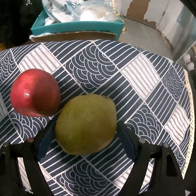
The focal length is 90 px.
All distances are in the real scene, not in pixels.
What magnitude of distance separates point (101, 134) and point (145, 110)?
0.361 ft

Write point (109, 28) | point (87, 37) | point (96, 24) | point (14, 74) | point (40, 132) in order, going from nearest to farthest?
1. point (40, 132)
2. point (14, 74)
3. point (96, 24)
4. point (109, 28)
5. point (87, 37)

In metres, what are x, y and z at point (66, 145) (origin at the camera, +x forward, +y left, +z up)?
(0.084, 0.032, -0.050)

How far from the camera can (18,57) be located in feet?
0.432

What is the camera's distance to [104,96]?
4.36 inches

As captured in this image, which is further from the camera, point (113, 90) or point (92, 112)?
point (113, 90)

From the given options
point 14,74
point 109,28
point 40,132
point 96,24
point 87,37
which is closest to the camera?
point 40,132

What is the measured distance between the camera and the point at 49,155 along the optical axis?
0.115 metres

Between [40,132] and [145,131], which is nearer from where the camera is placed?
[40,132]

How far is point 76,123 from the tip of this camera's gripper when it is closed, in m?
0.046

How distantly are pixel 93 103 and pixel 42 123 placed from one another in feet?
0.322

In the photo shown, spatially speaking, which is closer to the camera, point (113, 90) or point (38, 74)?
point (38, 74)

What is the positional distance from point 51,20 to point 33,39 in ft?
0.392

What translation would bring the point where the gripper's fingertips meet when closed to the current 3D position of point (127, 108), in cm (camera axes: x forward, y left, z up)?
(2.6, -6.7, 1.8)

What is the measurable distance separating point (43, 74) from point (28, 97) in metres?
0.031

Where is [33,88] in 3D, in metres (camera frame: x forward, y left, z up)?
(0.079, 0.066, 0.009)

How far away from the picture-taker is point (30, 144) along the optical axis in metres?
0.058

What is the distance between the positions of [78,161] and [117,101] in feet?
0.386

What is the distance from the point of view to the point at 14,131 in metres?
0.110

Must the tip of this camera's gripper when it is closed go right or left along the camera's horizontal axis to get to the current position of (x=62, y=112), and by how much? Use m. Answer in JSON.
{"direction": "left", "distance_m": 0.023}

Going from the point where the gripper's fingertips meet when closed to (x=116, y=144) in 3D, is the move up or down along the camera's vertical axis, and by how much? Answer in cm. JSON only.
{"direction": "down", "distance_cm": 3.9}

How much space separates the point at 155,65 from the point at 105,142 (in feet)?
0.609

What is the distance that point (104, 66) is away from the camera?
0.520 ft

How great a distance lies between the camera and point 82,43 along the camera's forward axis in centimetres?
15.0

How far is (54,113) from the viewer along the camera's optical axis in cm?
11.3

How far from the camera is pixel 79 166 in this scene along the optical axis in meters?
0.117

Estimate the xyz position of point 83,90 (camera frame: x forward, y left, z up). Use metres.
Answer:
(0.151, 0.023, 0.013)
